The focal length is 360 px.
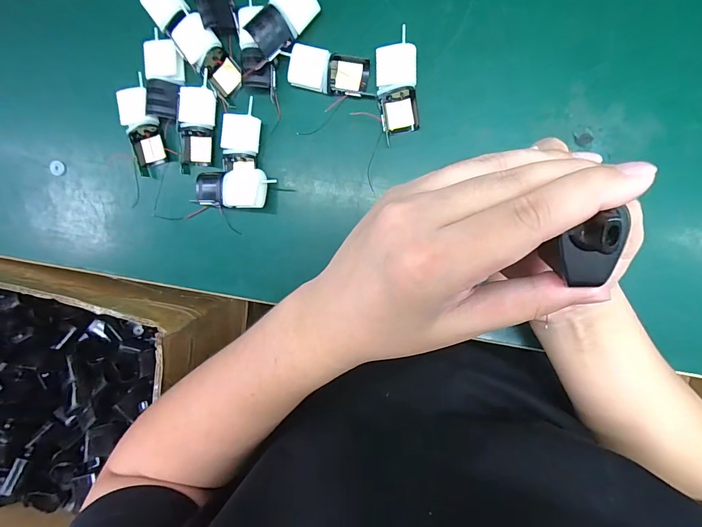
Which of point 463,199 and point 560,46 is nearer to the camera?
point 463,199

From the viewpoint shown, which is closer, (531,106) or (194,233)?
(531,106)

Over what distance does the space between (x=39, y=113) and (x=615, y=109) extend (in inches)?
23.85

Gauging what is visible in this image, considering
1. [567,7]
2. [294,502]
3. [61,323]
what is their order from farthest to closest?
[61,323] → [567,7] → [294,502]

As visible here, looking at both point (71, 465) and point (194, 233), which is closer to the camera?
point (194, 233)

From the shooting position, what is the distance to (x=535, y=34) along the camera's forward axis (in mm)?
340

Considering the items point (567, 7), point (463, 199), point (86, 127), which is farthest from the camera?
point (86, 127)

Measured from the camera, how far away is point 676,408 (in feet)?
0.896

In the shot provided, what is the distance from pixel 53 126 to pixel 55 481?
435mm

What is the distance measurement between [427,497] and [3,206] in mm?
546

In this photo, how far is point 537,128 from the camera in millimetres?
345

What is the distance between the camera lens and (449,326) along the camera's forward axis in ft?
0.564

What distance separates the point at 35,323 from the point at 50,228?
7.82 inches

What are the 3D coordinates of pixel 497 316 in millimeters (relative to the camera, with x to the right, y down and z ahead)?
(67, 24, 168)

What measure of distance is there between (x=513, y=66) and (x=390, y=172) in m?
0.149

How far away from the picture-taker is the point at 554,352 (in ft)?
0.948

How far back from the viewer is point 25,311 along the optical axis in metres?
0.518

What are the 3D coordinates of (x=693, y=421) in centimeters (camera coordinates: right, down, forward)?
(25.5, 11.7, 27.2)

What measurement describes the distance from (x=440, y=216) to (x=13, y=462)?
640 mm

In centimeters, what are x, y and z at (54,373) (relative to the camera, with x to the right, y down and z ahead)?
(-44.2, 16.4, 54.3)

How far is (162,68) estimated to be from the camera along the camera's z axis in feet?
1.222

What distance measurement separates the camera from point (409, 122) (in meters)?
0.357

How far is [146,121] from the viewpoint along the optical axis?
0.381 m
